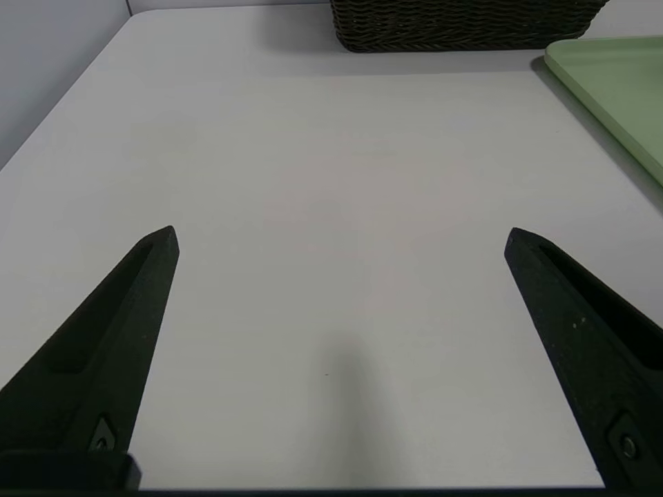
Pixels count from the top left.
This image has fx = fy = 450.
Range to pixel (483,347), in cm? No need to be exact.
20 centimeters.
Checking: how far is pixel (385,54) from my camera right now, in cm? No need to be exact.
43 centimeters.
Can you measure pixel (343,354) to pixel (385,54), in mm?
335 millimeters.
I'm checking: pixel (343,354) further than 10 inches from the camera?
Nope.
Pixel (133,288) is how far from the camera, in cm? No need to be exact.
9 centimeters.
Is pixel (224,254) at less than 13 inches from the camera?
Yep.
